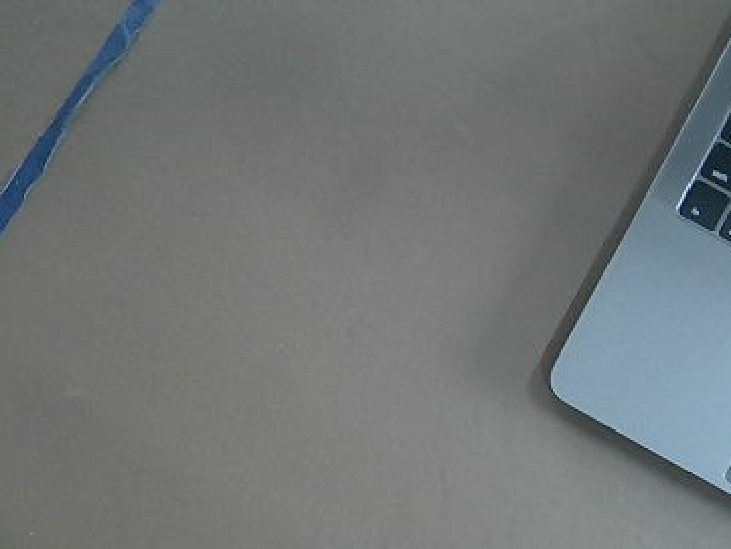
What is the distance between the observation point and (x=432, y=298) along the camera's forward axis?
39.9cm

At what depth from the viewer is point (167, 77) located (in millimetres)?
412

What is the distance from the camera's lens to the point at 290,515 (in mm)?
388

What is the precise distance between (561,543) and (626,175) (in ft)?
0.523

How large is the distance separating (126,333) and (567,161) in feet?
0.658

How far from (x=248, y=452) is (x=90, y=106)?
16.0cm

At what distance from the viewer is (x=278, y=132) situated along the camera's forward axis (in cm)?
40.8

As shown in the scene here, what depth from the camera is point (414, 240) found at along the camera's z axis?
40.2 cm

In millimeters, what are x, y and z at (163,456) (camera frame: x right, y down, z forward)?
(-84, 76, 391)

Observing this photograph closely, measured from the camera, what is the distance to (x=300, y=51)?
0.413m

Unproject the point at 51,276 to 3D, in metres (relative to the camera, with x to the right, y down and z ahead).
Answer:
(-0.131, 0.001, 0.401)

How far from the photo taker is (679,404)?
389 millimetres

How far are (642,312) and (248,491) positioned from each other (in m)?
0.182

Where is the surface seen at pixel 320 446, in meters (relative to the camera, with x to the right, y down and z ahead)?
(-0.019, 0.072, 0.391)

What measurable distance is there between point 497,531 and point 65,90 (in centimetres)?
26.0

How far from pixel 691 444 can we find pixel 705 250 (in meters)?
0.083

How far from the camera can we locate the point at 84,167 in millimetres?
407

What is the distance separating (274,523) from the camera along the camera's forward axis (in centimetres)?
38.7
